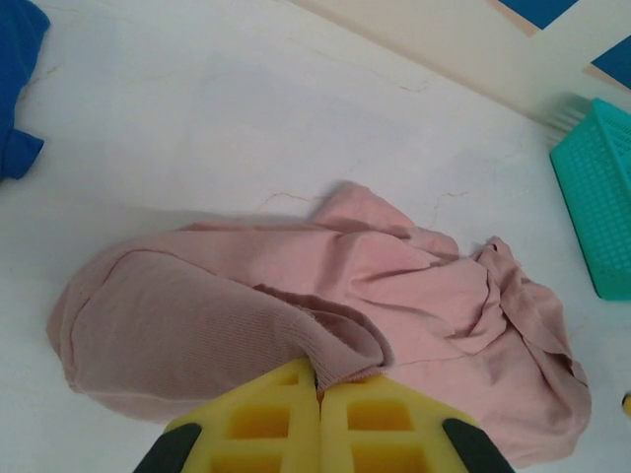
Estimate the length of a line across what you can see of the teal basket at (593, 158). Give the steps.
True size ≈ 26.8 cm
Edge pixels: (591, 110), (591, 276)
Size in pixels = 276 - 110 = 166 px
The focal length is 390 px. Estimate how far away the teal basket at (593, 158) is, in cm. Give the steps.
Depth = focal length * true size / size in pixels = 390 * 26.8 / 166 = 63.0 cm
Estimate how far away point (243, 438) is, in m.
0.066
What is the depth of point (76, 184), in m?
0.290
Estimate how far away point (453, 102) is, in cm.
60.1
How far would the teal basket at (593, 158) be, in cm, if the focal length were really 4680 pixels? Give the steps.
Depth = focal length * true size / size in pixels = 4680 * 26.8 / 166 = 755.6 cm
